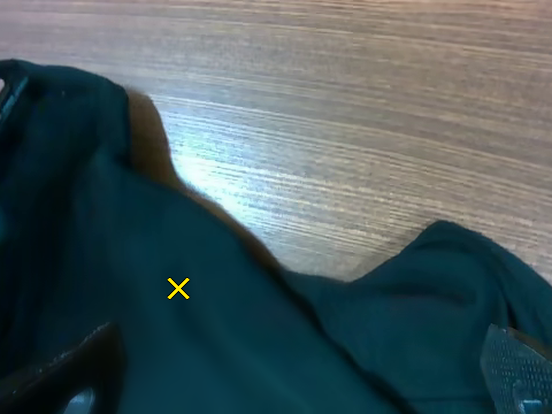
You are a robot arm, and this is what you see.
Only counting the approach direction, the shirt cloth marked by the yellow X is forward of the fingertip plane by 0.125 m.
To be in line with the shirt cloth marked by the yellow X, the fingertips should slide 0.088 m left.
